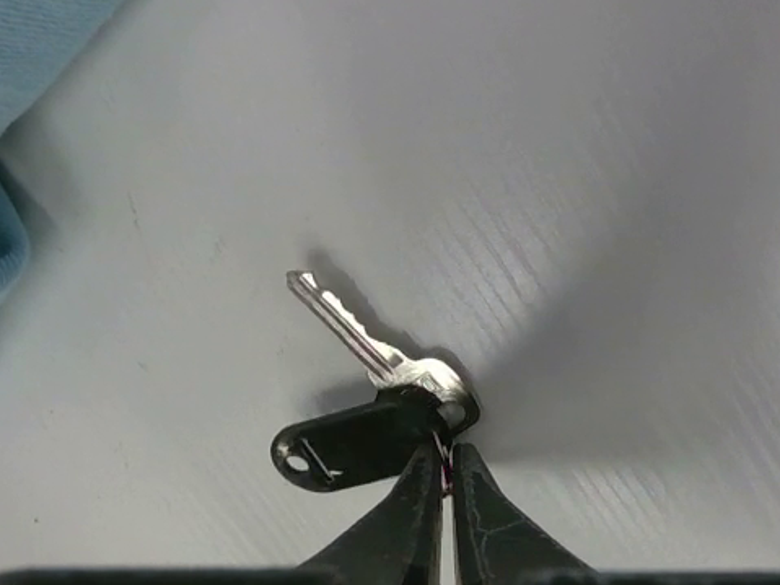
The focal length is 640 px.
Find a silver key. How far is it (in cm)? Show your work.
Position in the image: (393, 369)
Edges: (303, 302), (476, 419)
Size in the image = √((476 − 303)² + (419 − 302)²) = 209 px
True size ≈ 5.0 cm
Distance = focal length × true size ÷ size in the image = 640 × 5.0 ÷ 209 = 15.3 cm
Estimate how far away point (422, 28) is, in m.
0.114
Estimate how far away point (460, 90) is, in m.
0.116
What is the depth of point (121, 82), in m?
0.144
